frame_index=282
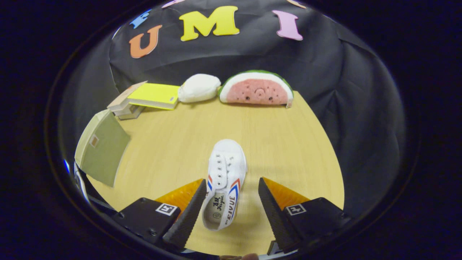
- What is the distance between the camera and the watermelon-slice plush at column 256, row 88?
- 36.2 centimetres
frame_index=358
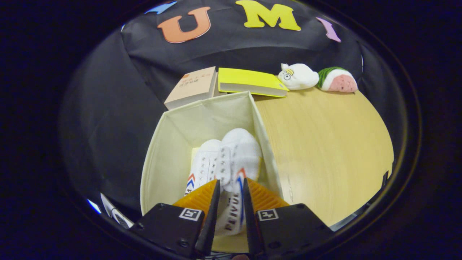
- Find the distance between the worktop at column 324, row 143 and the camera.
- 26.0 centimetres
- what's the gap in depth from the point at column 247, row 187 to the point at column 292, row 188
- 9.8 centimetres
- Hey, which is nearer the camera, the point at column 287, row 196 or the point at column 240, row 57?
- the point at column 287, row 196
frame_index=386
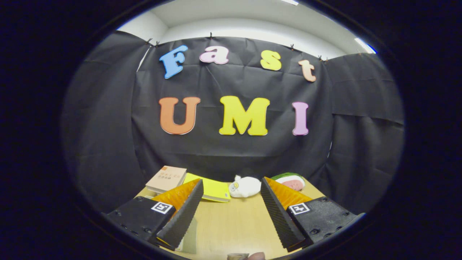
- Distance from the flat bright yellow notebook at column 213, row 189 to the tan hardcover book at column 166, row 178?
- 25.5 centimetres
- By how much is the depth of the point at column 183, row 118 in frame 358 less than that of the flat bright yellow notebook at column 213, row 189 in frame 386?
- 30.4 centimetres
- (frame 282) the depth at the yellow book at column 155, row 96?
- 41.1 centimetres
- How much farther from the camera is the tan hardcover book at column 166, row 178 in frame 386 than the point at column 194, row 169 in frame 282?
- 24.1 centimetres
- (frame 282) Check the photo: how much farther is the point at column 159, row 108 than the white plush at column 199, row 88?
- 6.2 centimetres
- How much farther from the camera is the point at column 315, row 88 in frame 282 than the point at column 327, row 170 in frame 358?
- 40.7 centimetres
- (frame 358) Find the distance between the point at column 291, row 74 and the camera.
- 37.8 centimetres
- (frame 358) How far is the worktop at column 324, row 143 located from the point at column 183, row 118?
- 37.5 centimetres
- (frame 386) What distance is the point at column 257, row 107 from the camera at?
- 80.8 centimetres
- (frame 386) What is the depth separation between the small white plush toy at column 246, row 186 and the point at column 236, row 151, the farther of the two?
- 27.2 centimetres
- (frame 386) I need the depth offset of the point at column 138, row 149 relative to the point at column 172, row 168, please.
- 9.8 centimetres
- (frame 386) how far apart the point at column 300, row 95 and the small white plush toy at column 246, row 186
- 89.0 centimetres
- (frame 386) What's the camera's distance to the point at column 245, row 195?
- 52.4 centimetres
